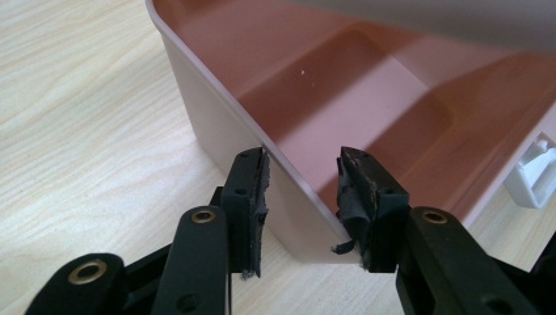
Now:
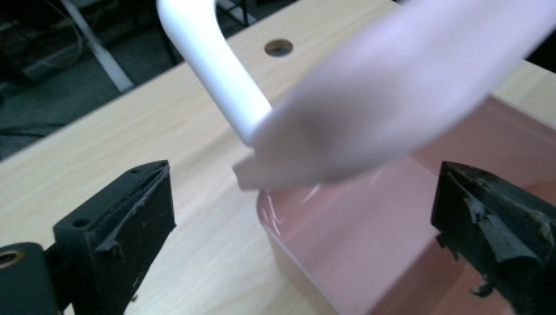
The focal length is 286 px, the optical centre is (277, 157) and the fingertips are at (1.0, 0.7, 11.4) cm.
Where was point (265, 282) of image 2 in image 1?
[182, 164]
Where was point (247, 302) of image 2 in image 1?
[155, 185]
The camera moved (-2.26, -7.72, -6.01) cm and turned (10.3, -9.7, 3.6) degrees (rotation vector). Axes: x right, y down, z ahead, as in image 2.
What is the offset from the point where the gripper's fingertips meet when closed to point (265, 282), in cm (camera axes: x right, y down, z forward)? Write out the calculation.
Same point in image 1: (182, 164)
Lens distortion: small
Corrected for the turn = (182, 164) rotated by (-10.3, 9.7, -3.6) degrees = (234, 219)
Parallax in y = 219 - 282 = -63 px
Pixels from centre = 219 - 157 = 62 px
Depth = (focal length * move down - pixels from centre * move ahead) / parallax = (286 * (-7.72) - 62 * (-6.01)) / (-63) = (-2207.92 - (-372.62)) / (-63) = -1835.3 / (-63) = 29.1 cm
Right of the camera: about -1.3 cm
Down from the camera: about 12.9 cm
From the fingertips = (right, down, depth) - fingertips = (-1.3, 12.9, 29.1) - (1.0, 0.7, 11.4) = (-2.3, 12.2, 17.7) cm
Is that point where the fingertips would close? no
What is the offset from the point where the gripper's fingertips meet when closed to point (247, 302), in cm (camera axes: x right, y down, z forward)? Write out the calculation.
Same point in image 1: (155, 185)
Lens distortion: small
Corrected for the turn = (155, 185) rotated by (-10.3, 9.7, -3.6) degrees = (209, 242)
Parallax in y = 242 - 302 = -60 px
Pixels from centre = 242 - 157 = 85 px
Depth = (focal length * move down - pixels from centre * move ahead) / parallax = (286 * (-7.72) - 85 * (-6.01)) / (-60) = (-2207.92 - (-510.85)) / (-60) = -1697.07 / (-60) = 28.3 cm
Right of the camera: about -3.1 cm
Down from the camera: about 14.5 cm
From the fingertips = (right, down, depth) - fingertips = (-3.1, 14.5, 28.3) - (1.0, 0.7, 11.4) = (-4.1, 13.8, 16.9) cm
Is that point where the fingertips would close? no
